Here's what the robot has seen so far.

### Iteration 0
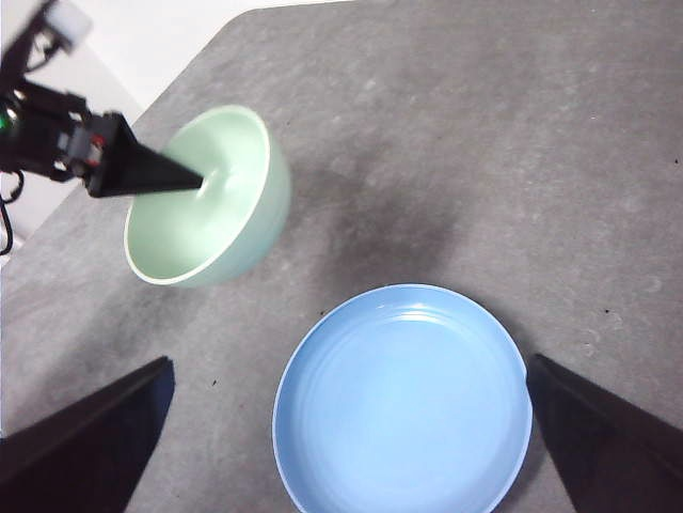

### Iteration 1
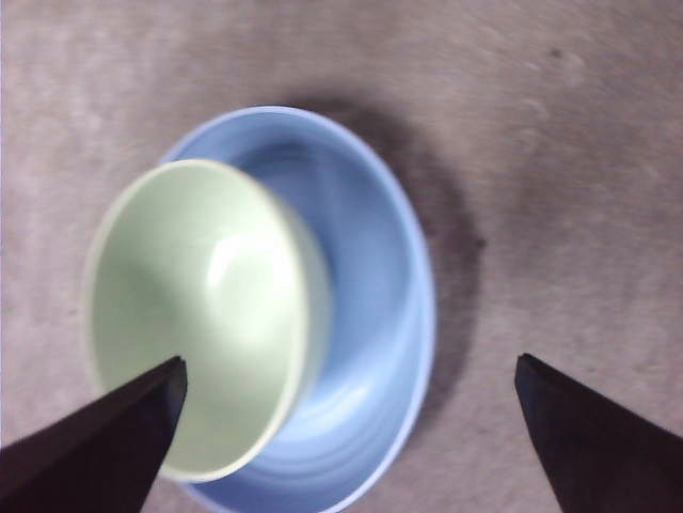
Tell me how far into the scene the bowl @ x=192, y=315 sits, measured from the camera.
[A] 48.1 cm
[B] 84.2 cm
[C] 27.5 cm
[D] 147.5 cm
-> [C]
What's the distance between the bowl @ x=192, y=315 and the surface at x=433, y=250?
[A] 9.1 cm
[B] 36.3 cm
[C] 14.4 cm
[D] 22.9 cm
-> [C]
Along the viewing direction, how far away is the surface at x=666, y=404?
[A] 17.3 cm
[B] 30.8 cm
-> [A]
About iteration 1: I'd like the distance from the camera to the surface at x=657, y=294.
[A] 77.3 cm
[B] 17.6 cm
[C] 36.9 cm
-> [B]
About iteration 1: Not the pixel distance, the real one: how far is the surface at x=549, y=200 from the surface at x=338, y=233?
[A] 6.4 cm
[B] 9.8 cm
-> [B]
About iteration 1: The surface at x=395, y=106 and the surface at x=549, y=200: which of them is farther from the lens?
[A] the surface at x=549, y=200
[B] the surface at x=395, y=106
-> [B]
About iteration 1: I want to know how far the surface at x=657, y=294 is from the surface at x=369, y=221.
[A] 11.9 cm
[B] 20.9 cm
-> [A]
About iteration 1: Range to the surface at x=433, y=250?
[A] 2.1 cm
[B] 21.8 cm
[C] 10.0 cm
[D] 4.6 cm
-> [B]
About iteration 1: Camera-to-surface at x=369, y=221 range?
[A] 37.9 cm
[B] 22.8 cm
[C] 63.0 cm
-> [B]
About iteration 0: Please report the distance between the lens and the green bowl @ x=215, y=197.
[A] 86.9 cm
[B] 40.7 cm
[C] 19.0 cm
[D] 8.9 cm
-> [B]
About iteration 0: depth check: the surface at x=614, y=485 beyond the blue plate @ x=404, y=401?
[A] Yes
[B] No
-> [B]
